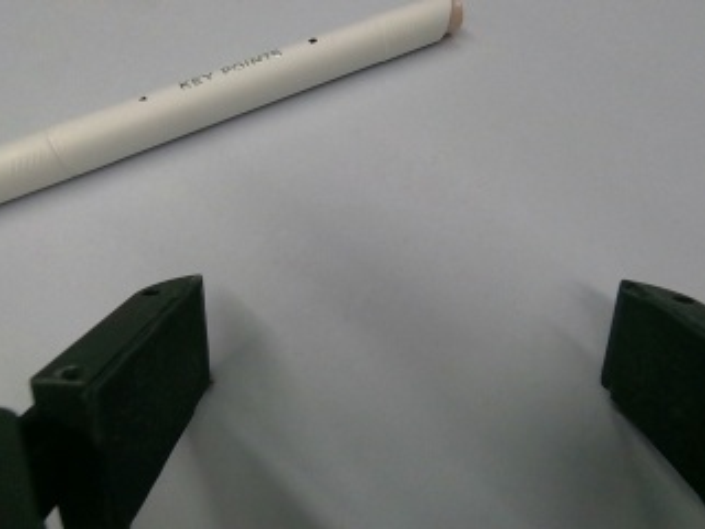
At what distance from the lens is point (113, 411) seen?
6.0 cm

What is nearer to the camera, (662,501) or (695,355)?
(695,355)

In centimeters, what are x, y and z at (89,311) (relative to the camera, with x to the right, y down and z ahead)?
(-5.9, 1.1, 10.9)

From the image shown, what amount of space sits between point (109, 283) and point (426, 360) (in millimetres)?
75

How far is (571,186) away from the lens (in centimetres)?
12.4

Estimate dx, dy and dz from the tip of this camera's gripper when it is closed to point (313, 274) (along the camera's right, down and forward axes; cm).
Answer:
(-1.9, -0.4, 0.0)

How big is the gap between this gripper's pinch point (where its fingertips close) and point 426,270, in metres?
0.009

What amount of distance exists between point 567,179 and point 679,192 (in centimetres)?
2.9

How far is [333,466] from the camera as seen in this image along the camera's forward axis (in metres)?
0.094

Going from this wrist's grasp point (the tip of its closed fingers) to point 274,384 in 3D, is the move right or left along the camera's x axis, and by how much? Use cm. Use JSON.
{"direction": "left", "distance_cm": 2.7}

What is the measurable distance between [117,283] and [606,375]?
4.34 inches

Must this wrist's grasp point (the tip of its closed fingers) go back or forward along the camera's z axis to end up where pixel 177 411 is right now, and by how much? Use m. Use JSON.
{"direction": "back", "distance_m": 0.035}

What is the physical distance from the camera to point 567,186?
0.124 metres

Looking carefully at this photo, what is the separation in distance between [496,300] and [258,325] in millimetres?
54

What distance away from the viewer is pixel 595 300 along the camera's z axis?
0.109 metres

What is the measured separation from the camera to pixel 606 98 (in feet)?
0.455

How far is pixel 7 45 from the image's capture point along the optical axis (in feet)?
0.488

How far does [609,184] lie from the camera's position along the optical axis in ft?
0.409

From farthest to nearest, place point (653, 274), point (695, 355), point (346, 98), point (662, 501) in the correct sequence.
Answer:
1. point (346, 98)
2. point (653, 274)
3. point (662, 501)
4. point (695, 355)

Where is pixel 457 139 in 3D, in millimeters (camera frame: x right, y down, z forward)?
(29, -34, 131)

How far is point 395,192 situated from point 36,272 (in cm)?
8.9

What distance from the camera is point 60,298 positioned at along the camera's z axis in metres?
0.110

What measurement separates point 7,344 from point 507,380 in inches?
4.28

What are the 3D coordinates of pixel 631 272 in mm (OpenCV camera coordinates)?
(67, 2, 113)

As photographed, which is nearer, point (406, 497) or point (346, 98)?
point (406, 497)

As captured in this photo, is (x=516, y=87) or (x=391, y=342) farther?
(x=516, y=87)

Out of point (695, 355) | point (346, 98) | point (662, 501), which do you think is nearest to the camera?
point (695, 355)
